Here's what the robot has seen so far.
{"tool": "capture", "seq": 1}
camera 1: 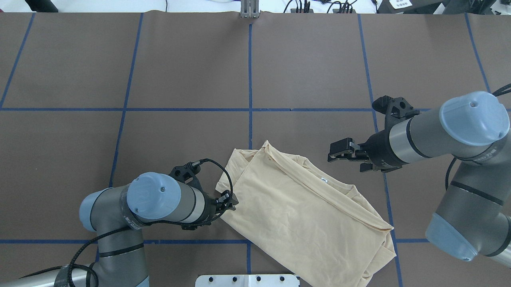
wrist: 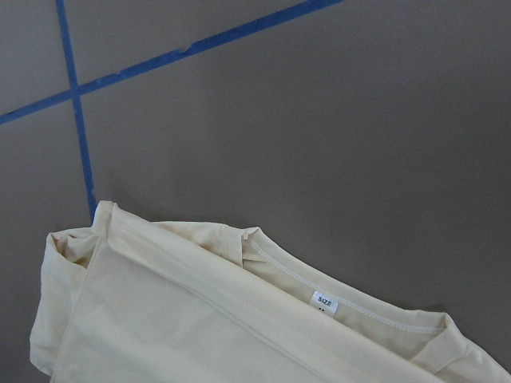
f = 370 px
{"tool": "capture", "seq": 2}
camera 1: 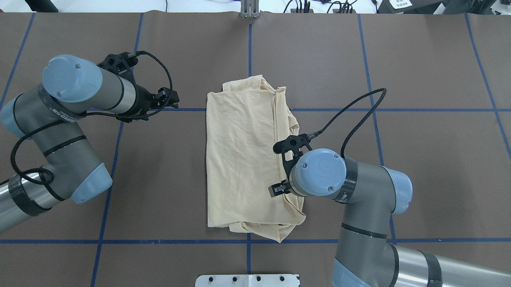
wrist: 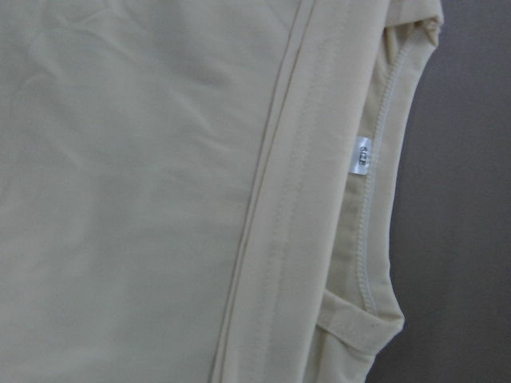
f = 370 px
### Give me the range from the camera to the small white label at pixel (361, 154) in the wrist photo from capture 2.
0.197m from the camera.

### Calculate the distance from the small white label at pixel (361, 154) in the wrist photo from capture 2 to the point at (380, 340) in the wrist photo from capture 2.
The distance is about 0.094m.

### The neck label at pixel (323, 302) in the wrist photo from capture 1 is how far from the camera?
0.289m from the camera.

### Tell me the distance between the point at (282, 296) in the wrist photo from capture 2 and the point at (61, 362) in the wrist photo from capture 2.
Close to 0.107m.

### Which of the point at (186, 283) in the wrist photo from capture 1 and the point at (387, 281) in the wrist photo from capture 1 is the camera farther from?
The point at (186, 283) in the wrist photo from capture 1 is deeper.

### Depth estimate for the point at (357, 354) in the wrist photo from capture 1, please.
0.271m from the camera.

